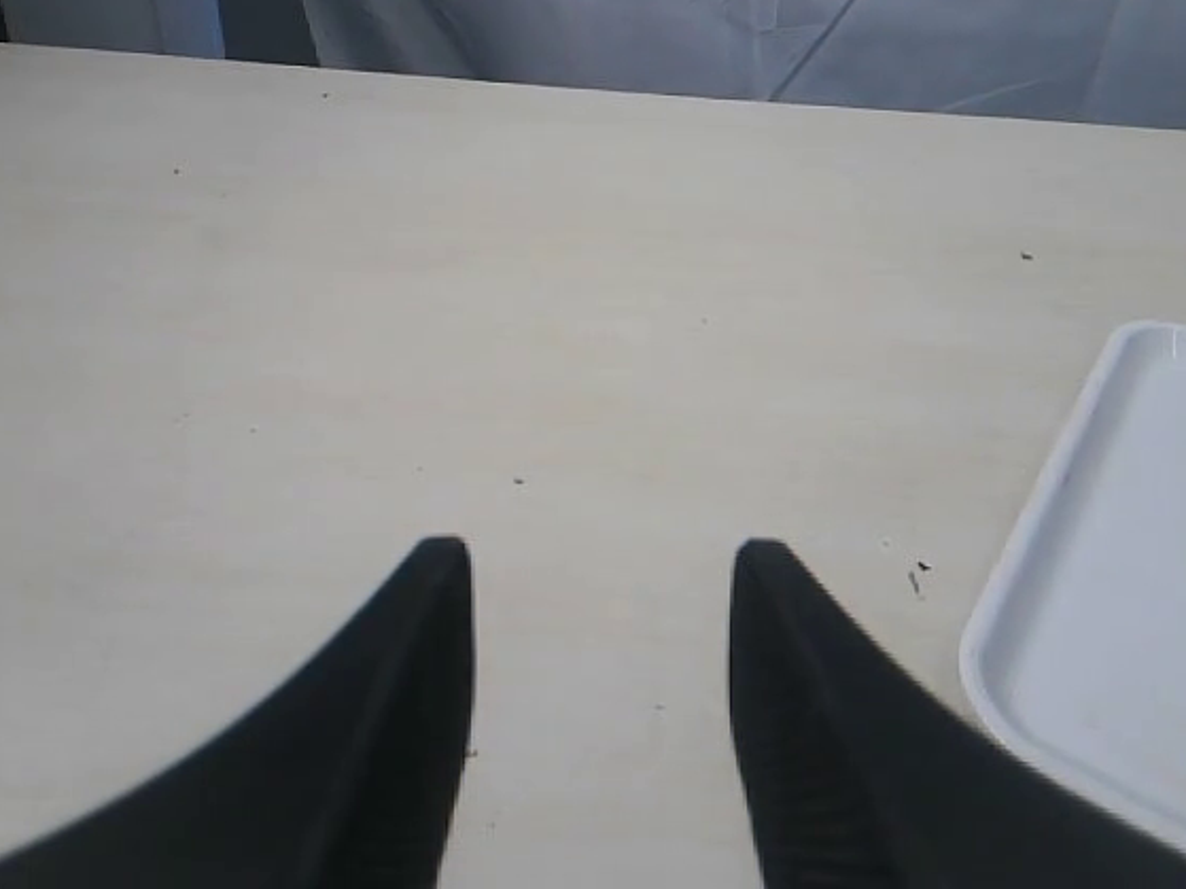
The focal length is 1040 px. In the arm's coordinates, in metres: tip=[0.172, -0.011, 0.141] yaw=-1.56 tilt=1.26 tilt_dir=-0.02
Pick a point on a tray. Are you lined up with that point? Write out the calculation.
Tray: pixel (1044, 595)
Where the gripper would land, going straight down: below the image
Error right in the image ≈ 0.147 m
Error up in the image ≈ 0.127 m
Image right, in the arm's axes = (cos(yaw), sin(yaw)) = (cos(-1.56), sin(-1.56)) = (0.011, -1.000)
Image up, in the arm's axes = (-sin(yaw), cos(yaw)) = (1.000, 0.011)
Move = error right × image right + error up × image up = 0.147 × (0.011, -1.000) + 0.127 × (1.000, 0.011) = (0.129, -0.146) m
New position = tip + move = (0.172, -0.011) + (0.129, -0.146) = (0.301, -0.157) m
Distance to move = √(0.129² + (-0.146)²) = 0.195 m
Lined up (within 0.02 m)? 0.195 ≥ 0.02, so no
